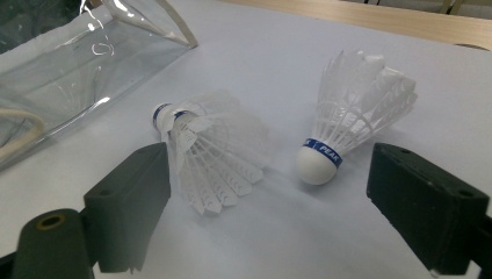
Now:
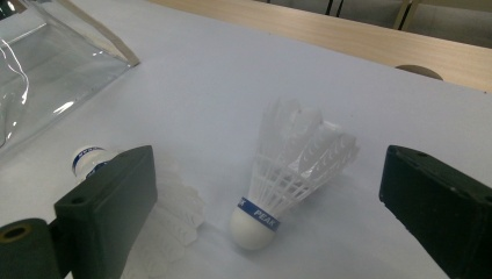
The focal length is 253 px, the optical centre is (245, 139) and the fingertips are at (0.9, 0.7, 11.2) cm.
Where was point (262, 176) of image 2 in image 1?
[326, 118]
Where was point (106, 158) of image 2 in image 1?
[183, 108]
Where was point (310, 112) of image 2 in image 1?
[372, 58]
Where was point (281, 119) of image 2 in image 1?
[344, 67]
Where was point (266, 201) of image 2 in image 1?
[330, 140]
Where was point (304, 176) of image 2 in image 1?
[366, 116]
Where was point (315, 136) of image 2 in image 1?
[377, 79]
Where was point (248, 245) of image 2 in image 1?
[313, 180]
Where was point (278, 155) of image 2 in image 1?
[341, 98]
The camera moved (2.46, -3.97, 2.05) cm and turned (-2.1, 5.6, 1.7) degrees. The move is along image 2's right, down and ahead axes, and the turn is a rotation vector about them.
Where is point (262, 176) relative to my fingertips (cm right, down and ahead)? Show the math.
Match in image 1: (326, 118)
Lens distortion: small
Corrected for the turn = (326, 118) rotated by (2.1, -5.6, -1.7) degrees = (299, 107)
Parallax in y = 107 - 176 = -69 px
Pixels from centre = 107 - 139 = -32 px
Depth = (focal length * move down - pixels from centre * move ahead) / parallax = (253 * (-3.97) - (-32) * 2.05) / (-69) = (-1004.41 - (-65.6)) / (-69) = -938.81 / (-69) = 13.6 cm
Right of the camera = (x - centre x) * depth / focal length = (262 - 245) * 13.6 / 253 = 0.9 cm
Down from the camera = (y - centre y) * depth / focal length = (176 - 139) * 13.6 / 253 = 2.0 cm
Offset = (right, down, depth) - fingertips = (0.9, 2.0, 13.6) - (0.9, 0.7, 11.2) = (0.0, 1.3, 2.4) cm
If I closed now, would that point be between the fingertips? no
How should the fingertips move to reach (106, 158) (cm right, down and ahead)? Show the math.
Match in image 1: (183, 108)
Lens distortion: small
Corrected for the turn = (183, 108) rotated by (2.1, -5.6, -1.7) degrees = (155, 100)
Parallax in y = 100 - 158 = -58 px
Pixels from centre = 100 - 139 = -39 px
Depth = (focal length * move down - pixels from centre * move ahead) / parallax = (253 * (-3.97) - (-39) * 2.05) / (-58) = (-1004.41 - (-79.95)) / (-58) = -924.46 / (-58) = 15.9 cm
Right of the camera = (x - centre x) * depth / focal length = (106 - 245) * 15.9 / 253 = -8.7 cm
Down from the camera = (y - centre y) * depth / focal length = (158 - 139) * 15.9 / 253 = 1.2 cm
Offset = (right, down, depth) - fingertips = (-8.7, 1.2, 15.9) - (0.9, 0.7, 11.2) = (-9.6, 0.5, 4.7) cm
If I closed now, would that point be between the fingertips? no
